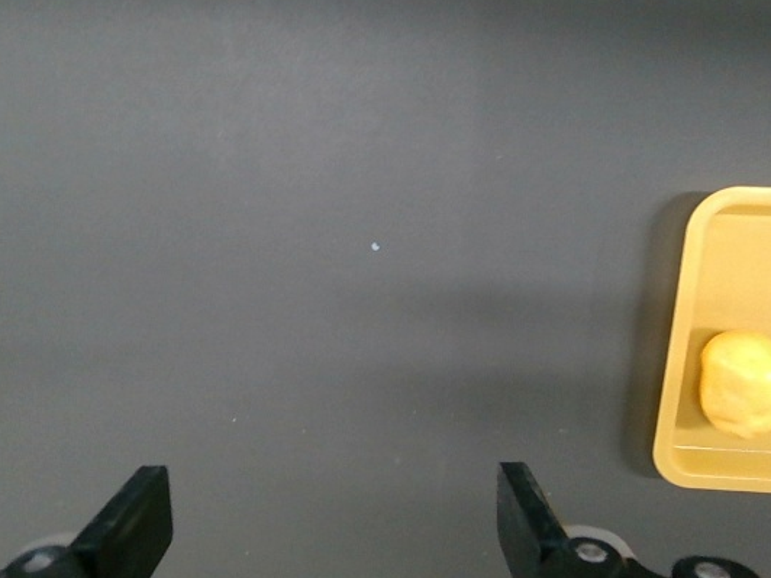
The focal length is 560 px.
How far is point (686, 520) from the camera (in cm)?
52.9
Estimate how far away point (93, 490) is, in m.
0.560
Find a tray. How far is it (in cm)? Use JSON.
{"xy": [754, 274], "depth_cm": 47.5}
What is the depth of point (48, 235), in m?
0.508
